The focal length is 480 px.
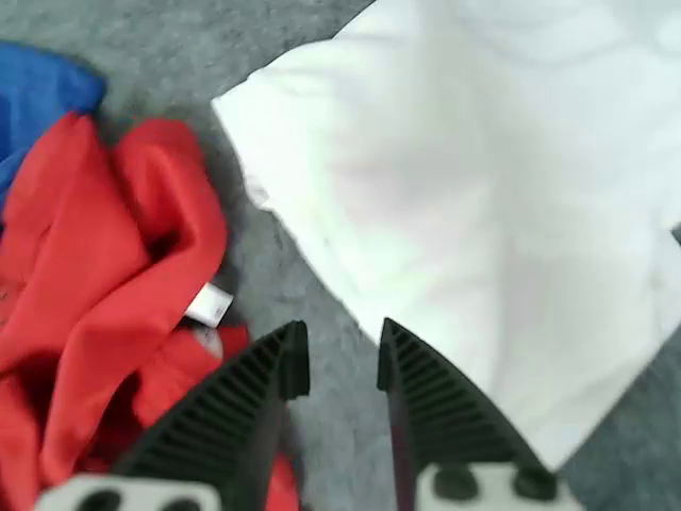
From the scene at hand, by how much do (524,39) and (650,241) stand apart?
10.3cm

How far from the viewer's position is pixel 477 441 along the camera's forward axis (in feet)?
0.28

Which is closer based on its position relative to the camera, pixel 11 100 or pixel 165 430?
pixel 165 430

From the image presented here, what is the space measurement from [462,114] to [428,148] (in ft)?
0.08

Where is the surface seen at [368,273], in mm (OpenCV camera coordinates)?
(14, 7, 218)

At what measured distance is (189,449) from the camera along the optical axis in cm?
8.4

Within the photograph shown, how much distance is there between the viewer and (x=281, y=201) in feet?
0.69

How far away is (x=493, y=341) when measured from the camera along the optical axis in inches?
8.51

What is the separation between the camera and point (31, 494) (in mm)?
183

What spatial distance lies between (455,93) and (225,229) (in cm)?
12.1

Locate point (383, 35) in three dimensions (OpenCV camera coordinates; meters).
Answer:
(0.020, -0.099, 0.216)

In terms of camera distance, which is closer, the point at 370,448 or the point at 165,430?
the point at 165,430

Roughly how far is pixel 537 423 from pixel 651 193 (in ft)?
0.36

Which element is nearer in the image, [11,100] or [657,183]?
[657,183]

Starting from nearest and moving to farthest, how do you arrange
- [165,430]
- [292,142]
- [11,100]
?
[165,430] < [292,142] < [11,100]

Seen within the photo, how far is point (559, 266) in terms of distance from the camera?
0.21 meters

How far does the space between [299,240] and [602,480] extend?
0.17 m

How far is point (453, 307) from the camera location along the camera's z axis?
0.22 meters

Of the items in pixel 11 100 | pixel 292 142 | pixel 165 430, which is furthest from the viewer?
pixel 11 100

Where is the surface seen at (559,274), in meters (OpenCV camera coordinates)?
(0.097, 0.008, 0.212)

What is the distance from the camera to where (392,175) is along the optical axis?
209 mm

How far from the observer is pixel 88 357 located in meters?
0.19

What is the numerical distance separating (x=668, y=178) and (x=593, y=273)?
50 millimetres
